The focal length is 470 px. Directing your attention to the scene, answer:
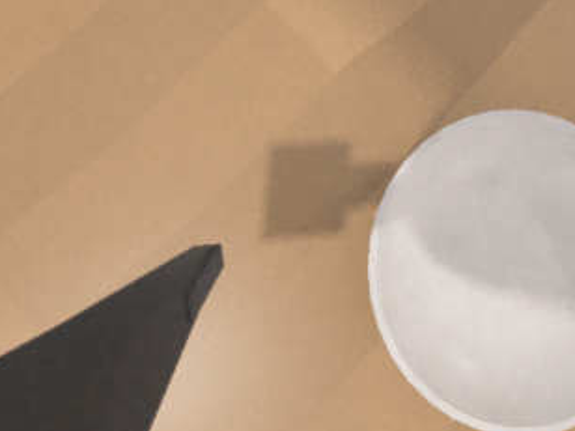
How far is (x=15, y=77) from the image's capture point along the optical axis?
0.21 metres

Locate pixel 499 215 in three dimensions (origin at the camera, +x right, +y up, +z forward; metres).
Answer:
(0.093, 0.000, 0.195)

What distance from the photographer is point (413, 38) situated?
0.657 feet

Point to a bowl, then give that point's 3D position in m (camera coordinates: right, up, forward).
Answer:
[512,273], at (0.098, -0.025, 0.195)

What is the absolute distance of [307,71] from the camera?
0.20 meters

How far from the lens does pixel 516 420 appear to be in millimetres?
179

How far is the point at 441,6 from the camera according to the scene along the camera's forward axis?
7.85 inches

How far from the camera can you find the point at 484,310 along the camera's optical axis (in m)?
0.20

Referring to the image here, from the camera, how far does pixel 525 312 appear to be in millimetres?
195

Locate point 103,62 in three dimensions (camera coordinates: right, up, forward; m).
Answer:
(-0.074, 0.065, 0.207)

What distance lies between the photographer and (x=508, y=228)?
0.641 feet
